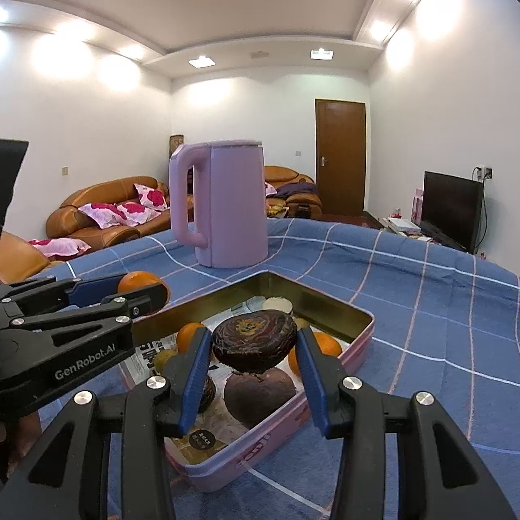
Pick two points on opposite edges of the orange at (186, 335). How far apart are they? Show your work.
Physical size ≈ 3.0 cm
Endpoints: (177, 347), (197, 322)
Size in pixels = √((197 - 177)² + (347 - 322)²) = 32 px
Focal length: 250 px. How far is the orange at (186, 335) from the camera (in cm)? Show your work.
Distance from the camera = focal length · physical size / size in pixels = 250 · 3.0 / 32 = 23.4 cm
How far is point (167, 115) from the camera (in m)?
3.846
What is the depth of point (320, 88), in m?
3.357
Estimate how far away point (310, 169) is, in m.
3.954
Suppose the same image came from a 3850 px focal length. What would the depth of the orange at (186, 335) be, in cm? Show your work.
Distance from the camera = focal length · physical size / size in pixels = 3850 · 3.0 / 32 = 360.9 cm
